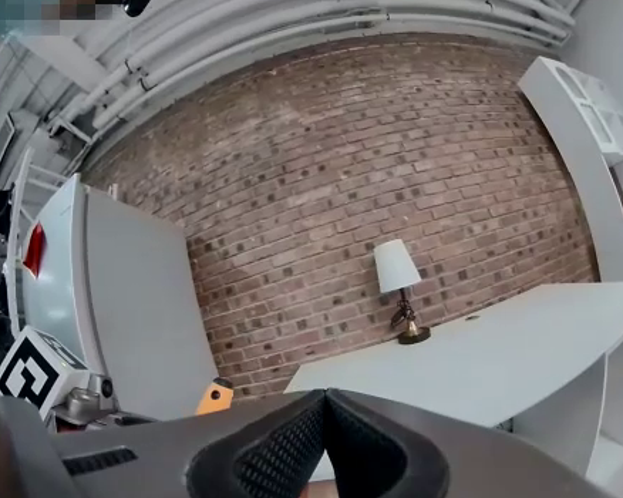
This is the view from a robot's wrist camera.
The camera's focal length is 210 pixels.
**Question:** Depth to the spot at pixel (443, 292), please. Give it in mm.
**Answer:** 818 mm

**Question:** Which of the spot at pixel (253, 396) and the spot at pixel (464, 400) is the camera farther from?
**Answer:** The spot at pixel (253, 396)

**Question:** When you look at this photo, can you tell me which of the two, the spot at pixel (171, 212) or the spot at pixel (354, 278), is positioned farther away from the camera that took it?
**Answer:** The spot at pixel (171, 212)

